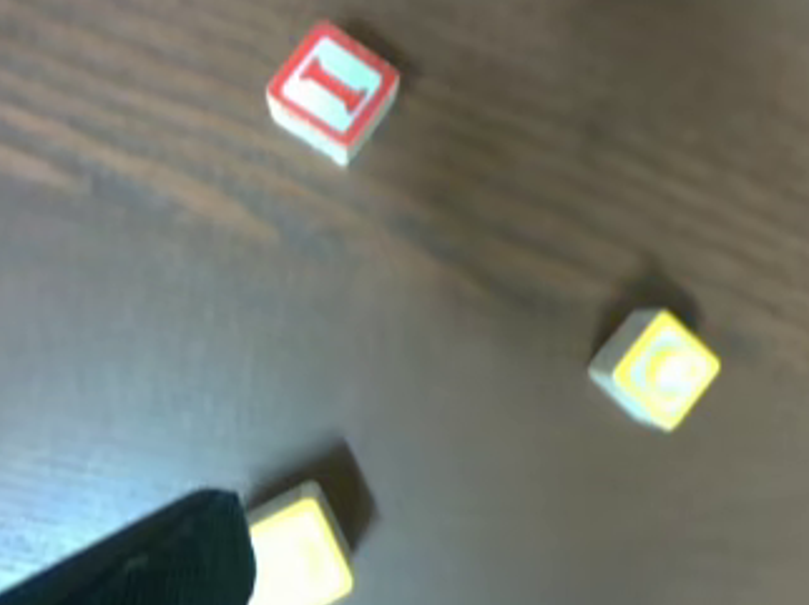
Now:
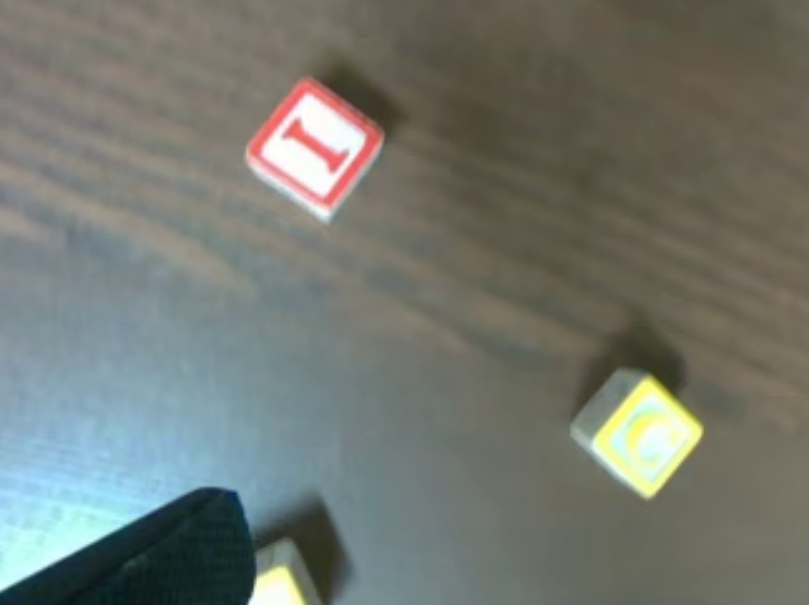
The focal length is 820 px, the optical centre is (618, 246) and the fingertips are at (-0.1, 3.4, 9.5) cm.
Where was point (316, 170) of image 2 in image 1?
[334, 108]
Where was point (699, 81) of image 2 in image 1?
[699, 32]
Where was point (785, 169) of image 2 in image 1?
[786, 117]
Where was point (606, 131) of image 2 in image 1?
[611, 79]
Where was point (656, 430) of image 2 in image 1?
[675, 364]
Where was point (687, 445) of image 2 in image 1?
[705, 379]
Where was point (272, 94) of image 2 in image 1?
[289, 42]
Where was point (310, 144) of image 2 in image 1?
[328, 84]
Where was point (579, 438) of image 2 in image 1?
[596, 377]
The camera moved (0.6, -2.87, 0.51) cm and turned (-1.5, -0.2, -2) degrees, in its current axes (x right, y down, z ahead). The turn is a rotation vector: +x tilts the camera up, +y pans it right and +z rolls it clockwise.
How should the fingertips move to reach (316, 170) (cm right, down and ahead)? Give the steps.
Same point in image 1: (334, 108)
Lens distortion: small
Corrected for the turn = (334, 108) rotated by (1.5, 0.2, 2) degrees = (341, 76)
Parallax in y = 76 - 170 = -94 px
Pixels from centre = 76 - 246 = -170 px
Depth = (focal length × move down - pixels from centre × move ahead) / parallax = (820 × (-2.87) - (-170) × 0.51) / (-94) = (-2353.4 - (-86.7)) / (-94) = -2266.7 / (-94) = 24.1 cm
Right of the camera = (x - centre x) × depth / focal length = (316 - 618) × 24.1 / 820 = -8.9 cm
Down from the camera = (y - centre y) × depth / focal length = (170 - 246) × 24.1 / 820 = -2.2 cm
Offset = (right, down, depth) - fingertips = (-8.9, -2.2, 24.1) - (-0.1, 3.4, 9.5) = (-8.8, -5.6, 14.6) cm
Would the fingertips close on that exact spot? no
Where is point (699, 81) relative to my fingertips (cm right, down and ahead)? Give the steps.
Same point in image 1: (699, 32)
Lens distortion: small
Corrected for the turn = (699, 32) rotated by (1.5, 0.2, 2) degrees = (710, 12)
Parallax in y = 12 - 81 = -69 px
Pixels from centre = 12 - 246 = -234 px
Depth = (focal length × move down - pixels from centre × move ahead) / parallax = (820 × (-2.87) - (-234) × 0.51) / (-69) = (-2353.4 - (-119.34)) / (-69) = -2234.06 / (-69) = 32.4 cm
Right of the camera = (x - centre x) × depth / focal length = (699 - 618) × 32.4 / 820 = 3.2 cm
Down from the camera = (y - centre y) × depth / focal length = (81 - 246) × 32.4 / 820 = -6.5 cm
Offset = (right, down, depth) - fingertips = (3.2, -6.5, 32.4) - (-0.1, 3.4, 9.5) = (3.3, -9.9, 22.9) cm
Would the fingertips close on that exact spot? no
